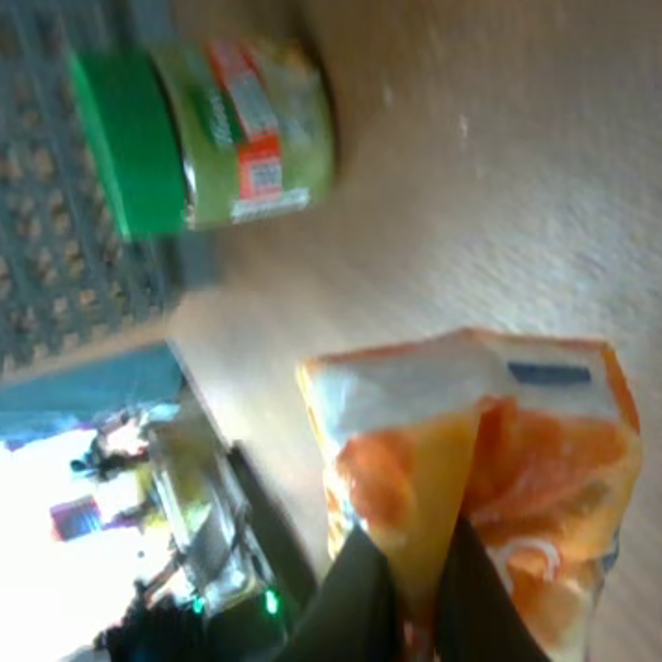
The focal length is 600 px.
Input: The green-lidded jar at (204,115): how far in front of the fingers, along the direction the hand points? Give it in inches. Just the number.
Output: 5.8
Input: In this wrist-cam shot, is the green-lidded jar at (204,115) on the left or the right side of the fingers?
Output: left
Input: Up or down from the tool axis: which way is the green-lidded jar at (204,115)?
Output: up
